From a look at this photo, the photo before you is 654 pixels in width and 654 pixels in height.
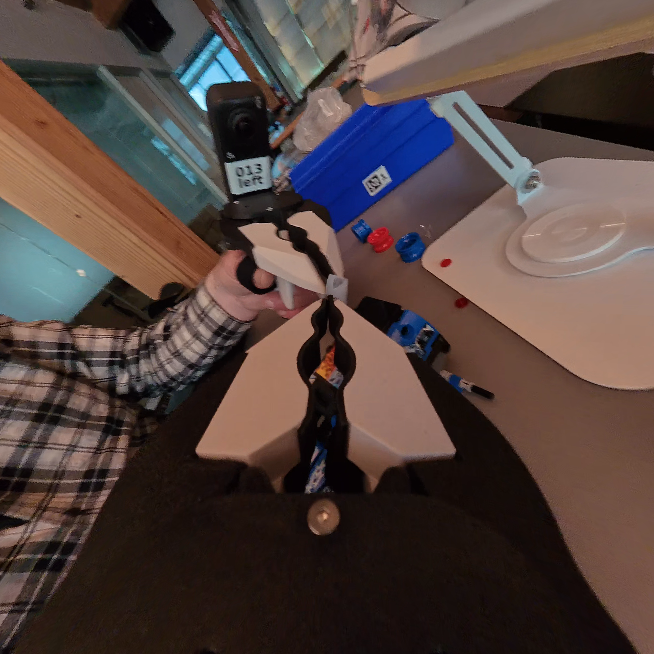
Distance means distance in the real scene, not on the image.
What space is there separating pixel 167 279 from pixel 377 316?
2.558 feet

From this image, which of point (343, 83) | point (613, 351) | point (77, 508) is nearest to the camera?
point (613, 351)

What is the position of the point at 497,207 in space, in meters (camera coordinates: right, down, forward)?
(0.181, -0.127, 0.291)

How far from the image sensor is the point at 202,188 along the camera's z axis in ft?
13.919

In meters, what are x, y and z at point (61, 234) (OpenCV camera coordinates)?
(-0.651, -0.228, 0.674)

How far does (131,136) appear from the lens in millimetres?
3409

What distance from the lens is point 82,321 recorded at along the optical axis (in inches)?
97.18

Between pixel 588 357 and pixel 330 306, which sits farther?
pixel 588 357

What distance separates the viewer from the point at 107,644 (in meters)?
0.036

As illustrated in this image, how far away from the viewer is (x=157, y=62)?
4.521 metres

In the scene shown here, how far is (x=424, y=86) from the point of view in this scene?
0.556 ft

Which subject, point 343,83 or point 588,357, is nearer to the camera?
point 588,357

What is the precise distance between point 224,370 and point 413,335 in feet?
0.356

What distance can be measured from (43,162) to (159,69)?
5.862m

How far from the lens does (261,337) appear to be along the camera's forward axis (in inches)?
17.94

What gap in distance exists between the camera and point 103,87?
330.1 cm

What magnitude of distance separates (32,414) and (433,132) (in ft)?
2.203

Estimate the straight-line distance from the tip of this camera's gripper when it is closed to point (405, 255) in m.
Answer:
0.210

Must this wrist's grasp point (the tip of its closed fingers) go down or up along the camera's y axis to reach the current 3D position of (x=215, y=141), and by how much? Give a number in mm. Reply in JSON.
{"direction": "up", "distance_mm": 135}

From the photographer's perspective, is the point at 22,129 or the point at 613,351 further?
the point at 22,129

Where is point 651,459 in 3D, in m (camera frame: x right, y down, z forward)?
(0.154, 0.063, 0.131)

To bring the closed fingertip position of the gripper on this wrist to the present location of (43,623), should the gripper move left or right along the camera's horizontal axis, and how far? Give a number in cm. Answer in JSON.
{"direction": "left", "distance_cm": 4.3}

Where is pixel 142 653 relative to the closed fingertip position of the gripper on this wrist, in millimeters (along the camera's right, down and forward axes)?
(-25, 58, -116)

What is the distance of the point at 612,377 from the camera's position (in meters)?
0.154

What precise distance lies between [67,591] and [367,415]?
0.063m

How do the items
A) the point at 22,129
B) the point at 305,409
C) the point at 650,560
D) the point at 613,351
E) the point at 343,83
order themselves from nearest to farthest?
1. the point at 305,409
2. the point at 650,560
3. the point at 613,351
4. the point at 22,129
5. the point at 343,83

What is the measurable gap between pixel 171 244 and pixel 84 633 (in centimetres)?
85.2
